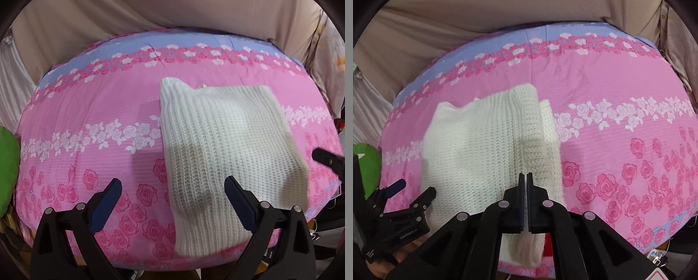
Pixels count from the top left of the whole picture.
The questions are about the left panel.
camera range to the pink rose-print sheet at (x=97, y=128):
245 millimeters
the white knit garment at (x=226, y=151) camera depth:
143 millimeters
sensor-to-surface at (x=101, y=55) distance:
386 millimeters
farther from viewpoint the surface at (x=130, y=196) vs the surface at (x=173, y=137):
the surface at (x=130, y=196)
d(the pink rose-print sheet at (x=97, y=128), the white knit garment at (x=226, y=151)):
245 millimeters
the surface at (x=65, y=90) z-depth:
313 millimeters
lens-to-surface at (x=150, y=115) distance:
254 millimeters
